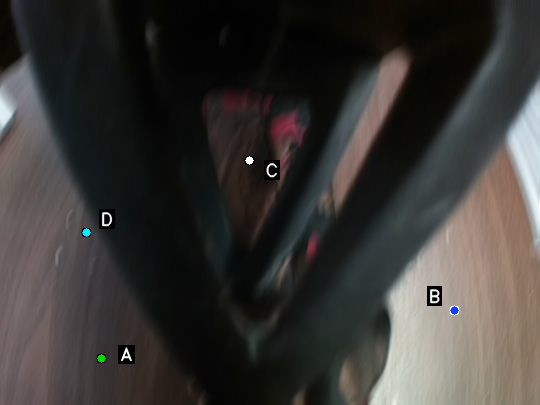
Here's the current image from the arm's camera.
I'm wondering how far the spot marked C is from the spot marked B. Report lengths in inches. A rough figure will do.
about 5 inches
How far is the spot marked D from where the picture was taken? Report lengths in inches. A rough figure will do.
about 5 inches
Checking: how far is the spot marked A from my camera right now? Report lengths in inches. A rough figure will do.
about 4 inches
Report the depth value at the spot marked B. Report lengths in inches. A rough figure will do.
about 4 inches
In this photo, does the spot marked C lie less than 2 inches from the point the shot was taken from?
no
